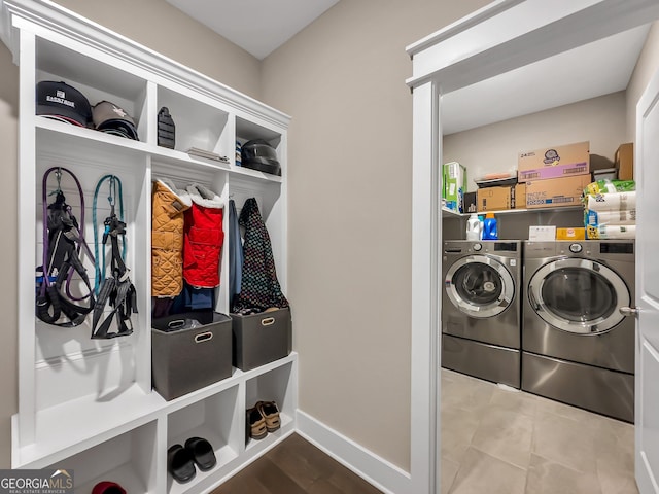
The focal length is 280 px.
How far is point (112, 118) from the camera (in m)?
1.284
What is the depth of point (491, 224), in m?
2.889
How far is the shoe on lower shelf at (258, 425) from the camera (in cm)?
169.2
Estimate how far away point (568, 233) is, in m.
2.348
